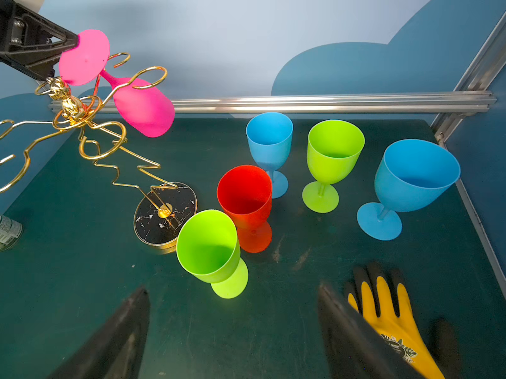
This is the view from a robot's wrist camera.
Input: I need the approach-axis distance from the fingertips to the yellow glove. In centimeters, please. No need to be exact.
Output: 10 centimetres
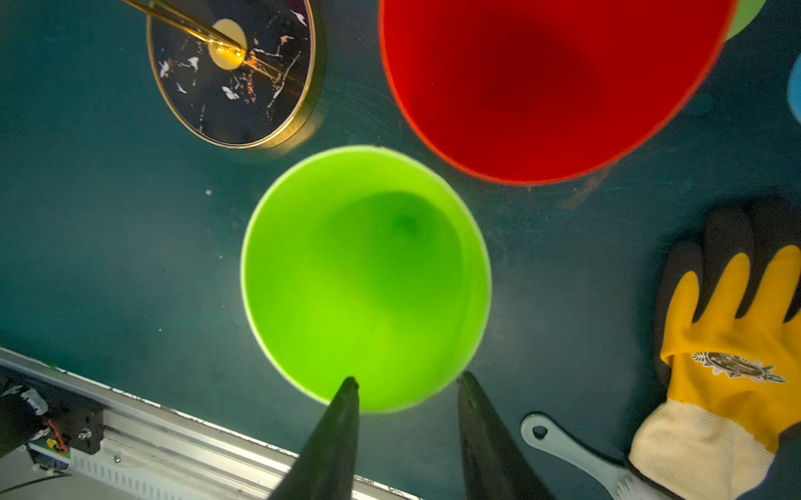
Input: I need the approach-axis distance from the fingertips to the glove. In centimeters, please. No need to be exact.
Output: 8 centimetres
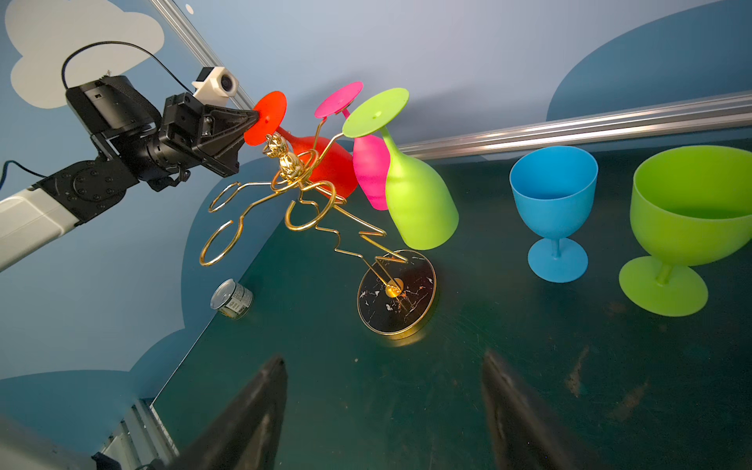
Input: I need the approach-axis distance from the fingertips to the blue goblet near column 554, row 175. In centimeters, please. No need to be exact.
Output: 26 centimetres
